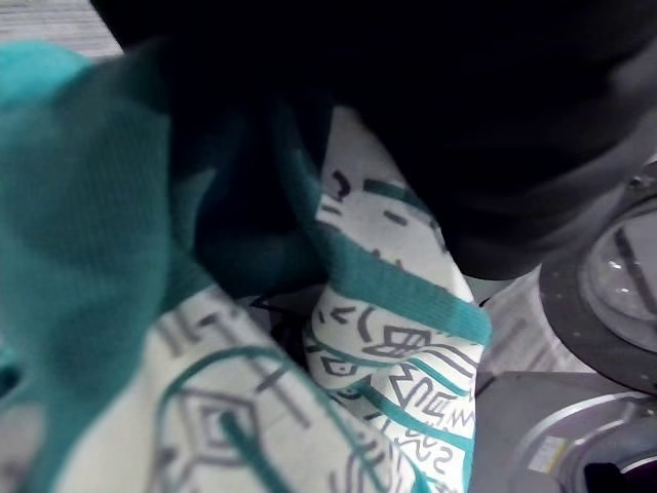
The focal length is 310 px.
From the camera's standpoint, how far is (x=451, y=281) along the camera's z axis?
0.062m

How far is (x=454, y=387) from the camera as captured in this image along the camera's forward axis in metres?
0.088

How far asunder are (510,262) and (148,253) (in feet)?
0.247

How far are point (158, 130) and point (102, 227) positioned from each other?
0.67 inches

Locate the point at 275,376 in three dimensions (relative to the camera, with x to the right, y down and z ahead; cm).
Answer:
(-0.9, 1.9, 4.9)

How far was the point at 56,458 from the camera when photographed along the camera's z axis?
39 millimetres

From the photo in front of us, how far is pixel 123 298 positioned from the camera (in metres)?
0.046

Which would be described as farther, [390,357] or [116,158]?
[390,357]

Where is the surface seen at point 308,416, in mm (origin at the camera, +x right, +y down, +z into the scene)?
(-4, 25, 48)

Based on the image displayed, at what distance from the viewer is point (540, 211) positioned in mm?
62

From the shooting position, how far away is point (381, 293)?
0.198 ft

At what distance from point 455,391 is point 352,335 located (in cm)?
4.6

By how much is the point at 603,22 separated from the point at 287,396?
6.2 centimetres

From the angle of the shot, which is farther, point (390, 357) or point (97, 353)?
point (390, 357)

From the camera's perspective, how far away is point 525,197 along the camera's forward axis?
0.197ft

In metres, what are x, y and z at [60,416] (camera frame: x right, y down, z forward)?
(-0.038, 0.022, 0.042)

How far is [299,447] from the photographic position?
0.047m

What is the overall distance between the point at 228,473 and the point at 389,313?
0.121 ft

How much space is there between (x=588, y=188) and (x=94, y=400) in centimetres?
8.7

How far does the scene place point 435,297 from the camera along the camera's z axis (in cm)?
6.2
